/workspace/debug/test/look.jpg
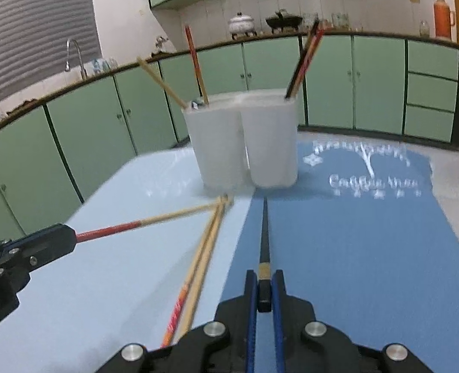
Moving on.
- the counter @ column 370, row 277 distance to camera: 202mm
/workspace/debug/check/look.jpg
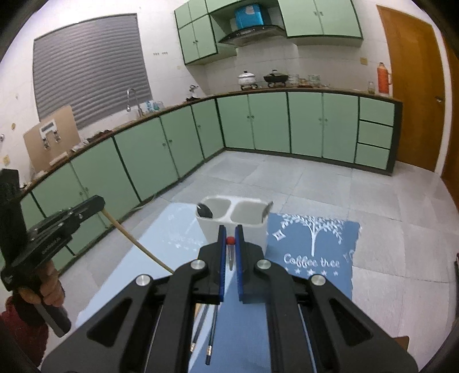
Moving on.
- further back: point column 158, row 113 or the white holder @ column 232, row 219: Point column 158, row 113
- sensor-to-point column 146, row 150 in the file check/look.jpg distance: 1468mm
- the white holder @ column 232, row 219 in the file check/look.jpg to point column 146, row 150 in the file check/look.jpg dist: 1425mm
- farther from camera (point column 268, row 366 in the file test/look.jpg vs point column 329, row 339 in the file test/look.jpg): Point column 268, row 366 in the file test/look.jpg
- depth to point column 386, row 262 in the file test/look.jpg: 210mm
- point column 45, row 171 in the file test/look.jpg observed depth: 1217mm
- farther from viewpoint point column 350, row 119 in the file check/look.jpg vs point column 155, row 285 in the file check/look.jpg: Point column 350, row 119 in the file check/look.jpg
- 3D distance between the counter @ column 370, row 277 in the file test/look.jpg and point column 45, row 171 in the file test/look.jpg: 1564mm
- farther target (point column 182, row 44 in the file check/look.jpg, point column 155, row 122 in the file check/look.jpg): Point column 182, row 44 in the file check/look.jpg
